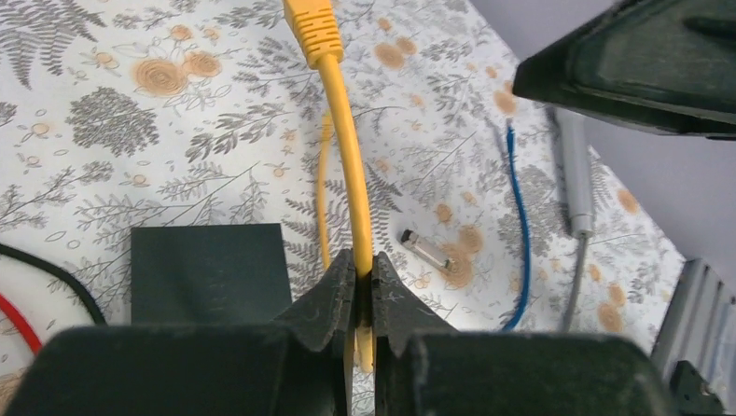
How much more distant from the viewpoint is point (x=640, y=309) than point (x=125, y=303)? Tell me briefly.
Depth difference is 236 millimetres.

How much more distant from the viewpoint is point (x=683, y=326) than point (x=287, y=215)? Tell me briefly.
Depth difference is 180 millimetres.

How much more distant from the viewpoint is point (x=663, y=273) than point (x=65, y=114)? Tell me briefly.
Depth difference is 259 millimetres.

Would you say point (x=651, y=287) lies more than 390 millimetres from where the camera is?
Yes

